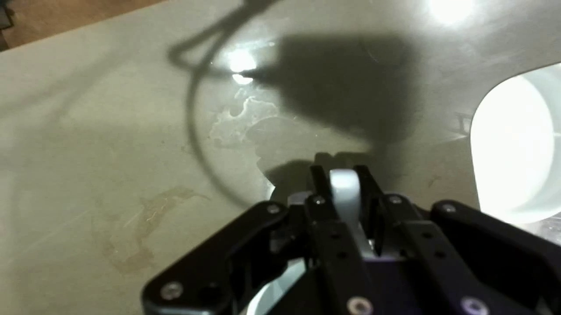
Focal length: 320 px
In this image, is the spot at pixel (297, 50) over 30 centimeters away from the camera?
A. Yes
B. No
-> B. No
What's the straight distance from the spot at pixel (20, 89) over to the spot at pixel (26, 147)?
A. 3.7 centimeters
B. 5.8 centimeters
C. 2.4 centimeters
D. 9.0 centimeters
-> A. 3.7 centimeters
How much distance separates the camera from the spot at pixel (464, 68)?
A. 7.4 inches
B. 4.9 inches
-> A. 7.4 inches
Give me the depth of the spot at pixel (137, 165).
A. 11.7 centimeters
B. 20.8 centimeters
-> B. 20.8 centimeters
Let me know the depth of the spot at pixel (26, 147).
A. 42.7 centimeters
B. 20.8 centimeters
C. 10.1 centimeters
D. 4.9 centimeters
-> B. 20.8 centimeters
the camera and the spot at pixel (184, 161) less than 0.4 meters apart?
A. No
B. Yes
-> B. Yes
